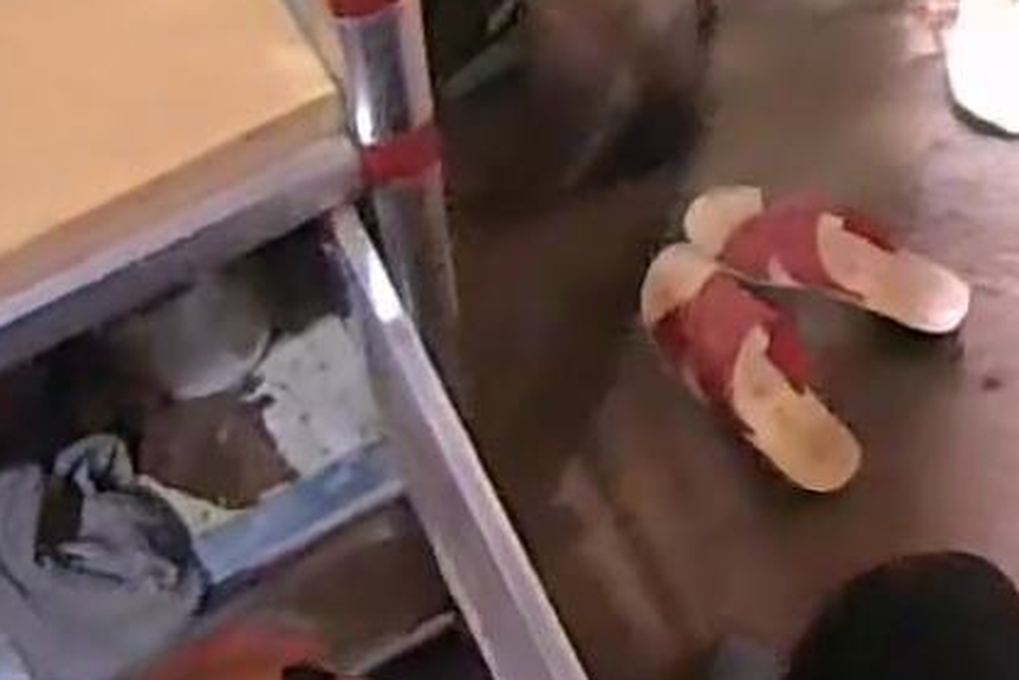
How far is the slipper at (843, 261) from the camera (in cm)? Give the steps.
Opposite edges: (683, 215), (971, 300)
True size across the line of sight ≈ 24.9 cm
Size in the image = sqrt((971 - 683)^2 + (300 - 215)^2) = 300 px
Focal length ≈ 1410 px
Distance = focal length * true size / size in the image = 1410 * 24.9 / 300 = 117.0 cm
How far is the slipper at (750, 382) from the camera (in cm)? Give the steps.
Opposite edges: (650, 263), (859, 472)
True size across the line of sight ≈ 23.7 cm
Size in the image = sqrt((859 - 650)^2 + (472 - 263)^2) = 296 px
Distance = focal length * true size / size in the image = 1410 * 23.7 / 296 = 112.9 cm
